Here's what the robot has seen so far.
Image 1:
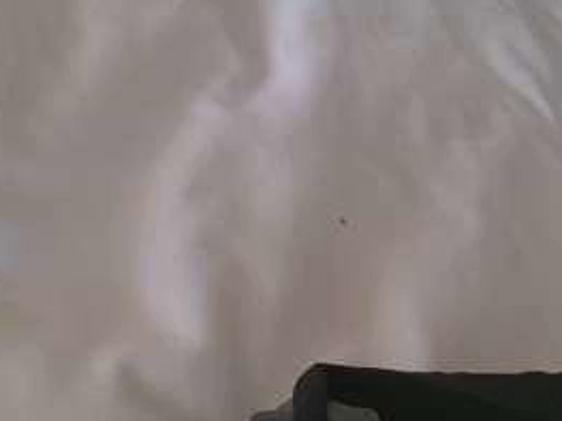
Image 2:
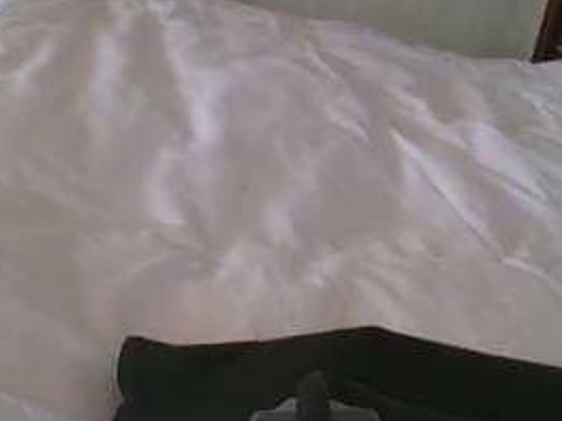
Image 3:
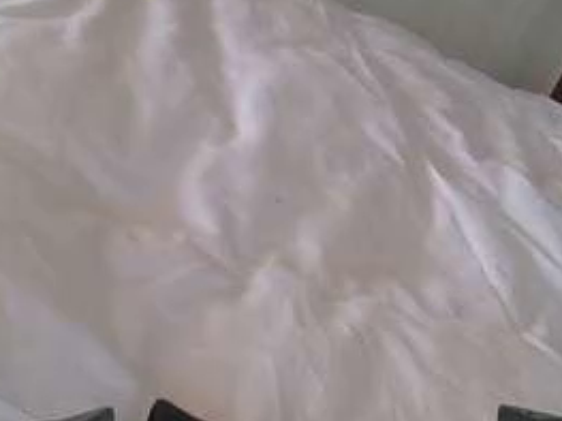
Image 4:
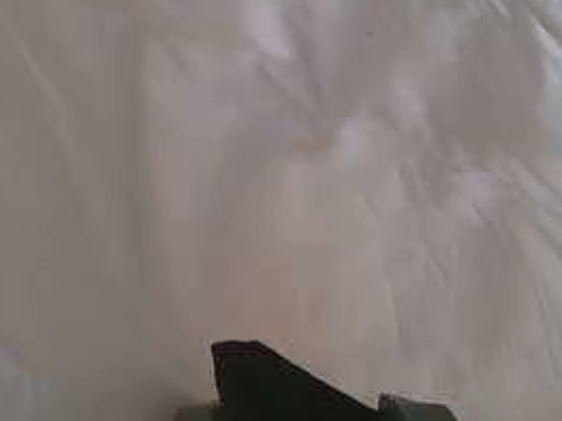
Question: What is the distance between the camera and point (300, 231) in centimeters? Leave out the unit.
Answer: 29

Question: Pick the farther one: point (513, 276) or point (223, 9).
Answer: point (223, 9)

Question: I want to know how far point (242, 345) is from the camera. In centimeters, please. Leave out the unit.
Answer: 21

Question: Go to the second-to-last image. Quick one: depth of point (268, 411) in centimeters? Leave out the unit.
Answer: 40

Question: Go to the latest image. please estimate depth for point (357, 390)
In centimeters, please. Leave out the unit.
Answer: 24

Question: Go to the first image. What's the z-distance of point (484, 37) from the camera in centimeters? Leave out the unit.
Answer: 57

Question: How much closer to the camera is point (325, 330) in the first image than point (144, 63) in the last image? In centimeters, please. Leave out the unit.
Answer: 4

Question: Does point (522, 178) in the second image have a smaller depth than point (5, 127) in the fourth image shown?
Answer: No.

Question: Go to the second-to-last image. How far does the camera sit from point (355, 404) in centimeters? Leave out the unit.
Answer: 43

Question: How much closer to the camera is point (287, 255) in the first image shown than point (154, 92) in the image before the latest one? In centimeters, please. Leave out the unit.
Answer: 40

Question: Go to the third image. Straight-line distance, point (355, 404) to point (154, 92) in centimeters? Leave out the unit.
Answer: 36

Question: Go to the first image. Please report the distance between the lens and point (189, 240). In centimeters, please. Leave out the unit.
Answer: 28

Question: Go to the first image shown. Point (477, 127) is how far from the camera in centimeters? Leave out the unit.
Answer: 44

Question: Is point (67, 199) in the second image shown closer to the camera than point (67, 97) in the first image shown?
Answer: No.

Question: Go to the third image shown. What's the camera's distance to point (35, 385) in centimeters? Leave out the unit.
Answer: 32

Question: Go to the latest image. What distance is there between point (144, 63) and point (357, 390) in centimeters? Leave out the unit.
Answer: 15

